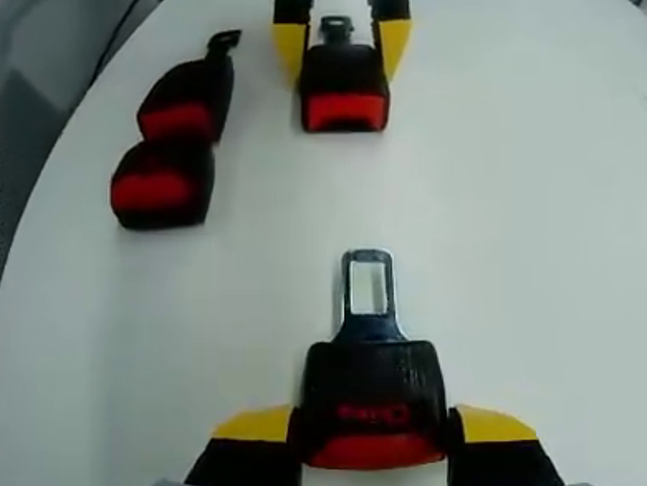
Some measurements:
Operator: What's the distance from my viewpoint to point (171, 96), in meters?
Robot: That's 0.177 meters.
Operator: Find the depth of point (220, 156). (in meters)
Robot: Its depth is about 0.201 meters.
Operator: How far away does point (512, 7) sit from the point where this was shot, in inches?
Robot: Roughly 13.5 inches.
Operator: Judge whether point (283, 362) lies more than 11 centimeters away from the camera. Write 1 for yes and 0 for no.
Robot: 1
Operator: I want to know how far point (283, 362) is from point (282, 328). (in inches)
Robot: Just about 0.6 inches.
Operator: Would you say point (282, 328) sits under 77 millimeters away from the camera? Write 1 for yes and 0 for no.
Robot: 0
